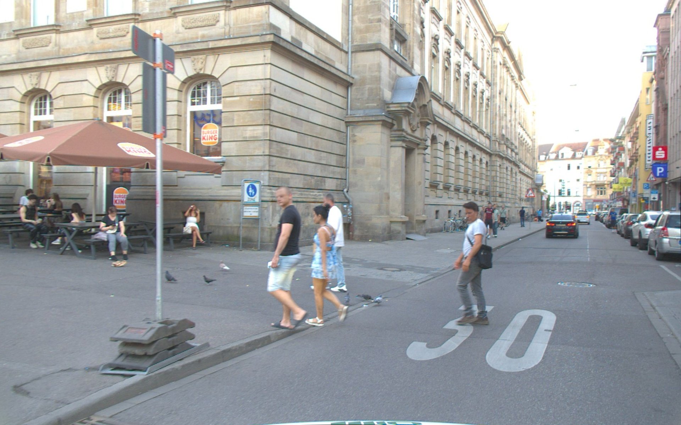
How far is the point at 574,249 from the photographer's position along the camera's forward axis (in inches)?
902

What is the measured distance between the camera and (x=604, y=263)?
16873 mm

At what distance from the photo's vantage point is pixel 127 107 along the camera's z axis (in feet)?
69.8

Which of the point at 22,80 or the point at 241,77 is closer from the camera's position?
the point at 241,77

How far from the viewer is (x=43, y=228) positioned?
601 inches

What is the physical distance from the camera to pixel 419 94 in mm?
26778

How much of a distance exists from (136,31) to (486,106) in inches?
1945

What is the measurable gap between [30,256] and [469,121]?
35.1 m

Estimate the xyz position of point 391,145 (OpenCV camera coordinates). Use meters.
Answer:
(1.93, -2.61, 24.49)

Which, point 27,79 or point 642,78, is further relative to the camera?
point 642,78

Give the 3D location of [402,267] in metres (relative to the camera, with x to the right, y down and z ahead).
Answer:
(1.49, 1.49, 15.18)

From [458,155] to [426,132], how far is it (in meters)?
14.1

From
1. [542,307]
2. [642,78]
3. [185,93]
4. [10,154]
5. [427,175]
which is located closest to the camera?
[542,307]

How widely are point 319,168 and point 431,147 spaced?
530 inches

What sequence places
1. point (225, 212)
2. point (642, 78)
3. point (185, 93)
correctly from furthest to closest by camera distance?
point (642, 78) → point (185, 93) → point (225, 212)

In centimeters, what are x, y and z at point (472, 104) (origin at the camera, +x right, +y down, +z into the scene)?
(1004, -797, 4561)

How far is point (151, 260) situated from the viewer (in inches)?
562

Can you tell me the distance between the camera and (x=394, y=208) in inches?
965

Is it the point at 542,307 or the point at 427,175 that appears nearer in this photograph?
the point at 542,307

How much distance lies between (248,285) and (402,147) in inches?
571

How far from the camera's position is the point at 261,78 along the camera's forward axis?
18278 mm

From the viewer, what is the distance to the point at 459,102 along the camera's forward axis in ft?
135

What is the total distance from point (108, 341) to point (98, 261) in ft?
26.9
